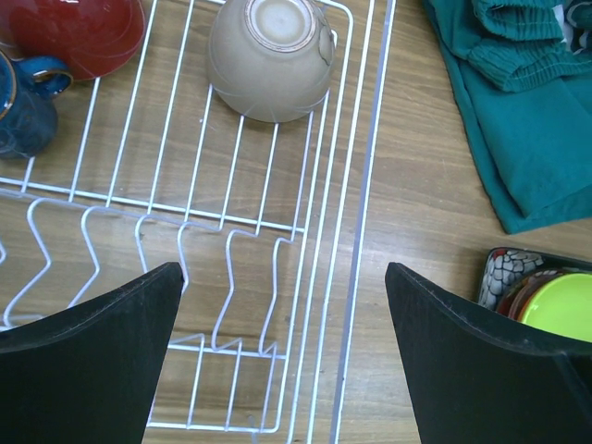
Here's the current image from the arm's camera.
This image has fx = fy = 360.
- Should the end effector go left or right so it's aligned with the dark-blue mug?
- Left.
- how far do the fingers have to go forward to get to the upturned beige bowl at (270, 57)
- 183 millimeters.
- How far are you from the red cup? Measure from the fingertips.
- 241 millimeters.
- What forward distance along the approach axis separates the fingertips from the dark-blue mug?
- 128 millimeters.
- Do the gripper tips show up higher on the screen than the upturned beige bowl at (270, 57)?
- No.
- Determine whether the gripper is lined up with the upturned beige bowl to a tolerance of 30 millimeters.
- Yes.
